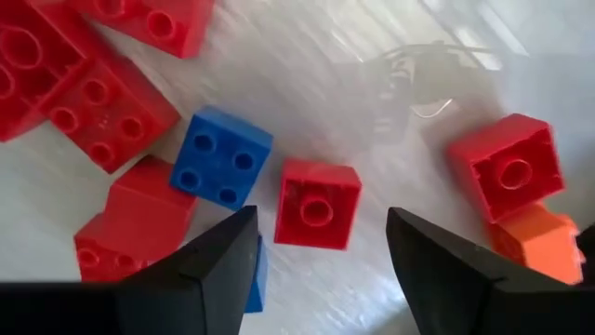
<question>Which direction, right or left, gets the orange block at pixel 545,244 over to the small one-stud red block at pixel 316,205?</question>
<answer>left</answer>
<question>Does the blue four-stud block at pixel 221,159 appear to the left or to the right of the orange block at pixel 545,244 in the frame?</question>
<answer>left</answer>
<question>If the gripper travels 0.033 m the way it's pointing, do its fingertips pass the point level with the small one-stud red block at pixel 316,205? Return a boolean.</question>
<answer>True</answer>
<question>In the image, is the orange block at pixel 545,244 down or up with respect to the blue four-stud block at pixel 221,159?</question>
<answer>down</answer>
